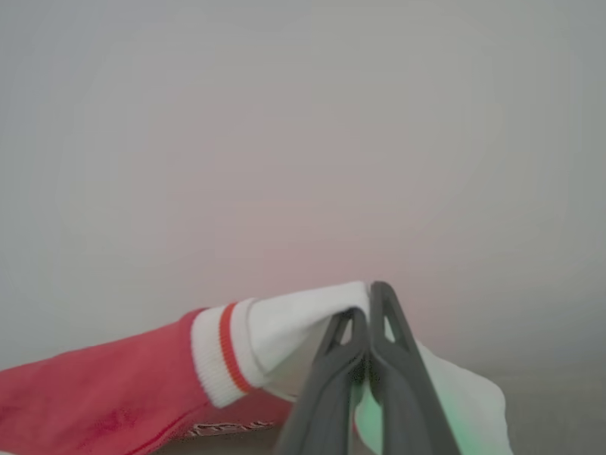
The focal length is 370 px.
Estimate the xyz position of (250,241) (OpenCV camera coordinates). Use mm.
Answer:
(-54, 14, 399)

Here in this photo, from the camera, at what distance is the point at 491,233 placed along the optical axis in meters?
0.326

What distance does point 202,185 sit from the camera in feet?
1.213

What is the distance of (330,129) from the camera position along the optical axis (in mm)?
308

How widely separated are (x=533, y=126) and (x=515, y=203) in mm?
69

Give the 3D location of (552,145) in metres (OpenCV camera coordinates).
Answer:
(0.196, -0.065, 0.271)

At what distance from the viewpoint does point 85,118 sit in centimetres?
36.2

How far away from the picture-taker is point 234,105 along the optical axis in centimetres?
31.9

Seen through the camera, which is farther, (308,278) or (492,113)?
(308,278)

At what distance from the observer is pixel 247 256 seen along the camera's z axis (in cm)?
41.2

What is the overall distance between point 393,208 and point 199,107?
18.7 centimetres

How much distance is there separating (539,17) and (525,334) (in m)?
0.306

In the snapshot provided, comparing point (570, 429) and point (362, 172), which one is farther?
point (362, 172)

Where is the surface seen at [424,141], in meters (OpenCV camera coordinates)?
(0.098, -0.070, 0.295)

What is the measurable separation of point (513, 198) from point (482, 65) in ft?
0.384

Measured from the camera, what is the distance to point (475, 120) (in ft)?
0.904

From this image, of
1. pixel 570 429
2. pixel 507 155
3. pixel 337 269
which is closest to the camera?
pixel 570 429

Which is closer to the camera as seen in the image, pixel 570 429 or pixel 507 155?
pixel 570 429

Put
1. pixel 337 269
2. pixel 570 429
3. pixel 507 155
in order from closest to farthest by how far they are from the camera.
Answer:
1. pixel 570 429
2. pixel 507 155
3. pixel 337 269

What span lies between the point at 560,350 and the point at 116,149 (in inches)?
19.53

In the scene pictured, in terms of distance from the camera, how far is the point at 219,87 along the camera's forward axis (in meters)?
0.319

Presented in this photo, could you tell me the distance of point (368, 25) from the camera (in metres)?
0.275

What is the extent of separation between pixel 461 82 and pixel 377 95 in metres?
0.063
